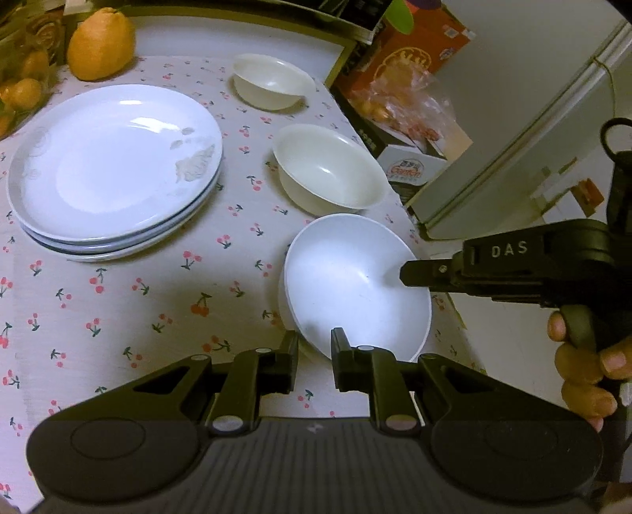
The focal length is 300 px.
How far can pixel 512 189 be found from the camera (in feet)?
2.378

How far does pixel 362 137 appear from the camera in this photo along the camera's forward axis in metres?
0.617

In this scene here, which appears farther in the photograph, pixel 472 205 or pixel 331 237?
pixel 472 205

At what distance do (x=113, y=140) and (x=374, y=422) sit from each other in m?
0.281

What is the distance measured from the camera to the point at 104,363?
5.39 inches

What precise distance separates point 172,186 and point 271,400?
16.5cm

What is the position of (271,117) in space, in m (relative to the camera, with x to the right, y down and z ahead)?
(-0.051, -0.183, 0.320)

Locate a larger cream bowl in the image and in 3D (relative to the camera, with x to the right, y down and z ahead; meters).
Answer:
(327, 169), at (0.015, -0.104, 0.298)

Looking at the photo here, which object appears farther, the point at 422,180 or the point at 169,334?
the point at 422,180

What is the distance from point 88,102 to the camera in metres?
0.169

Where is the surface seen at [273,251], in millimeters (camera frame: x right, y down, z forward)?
(-32, -13, 230)

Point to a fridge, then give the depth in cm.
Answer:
[533,118], 48.0 cm

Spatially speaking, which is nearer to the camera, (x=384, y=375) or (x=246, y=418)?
(x=246, y=418)

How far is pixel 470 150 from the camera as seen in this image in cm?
65.5

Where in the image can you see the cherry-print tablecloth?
(138, 300)

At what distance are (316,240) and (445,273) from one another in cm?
9.0

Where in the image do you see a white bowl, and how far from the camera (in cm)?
(355,285), 22.2 cm

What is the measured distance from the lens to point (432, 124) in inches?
23.20

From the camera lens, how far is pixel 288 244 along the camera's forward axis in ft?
0.788

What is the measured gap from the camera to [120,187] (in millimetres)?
186

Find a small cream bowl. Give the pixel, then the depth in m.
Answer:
[271, 80], 0.341 m

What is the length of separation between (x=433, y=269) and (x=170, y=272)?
0.572ft
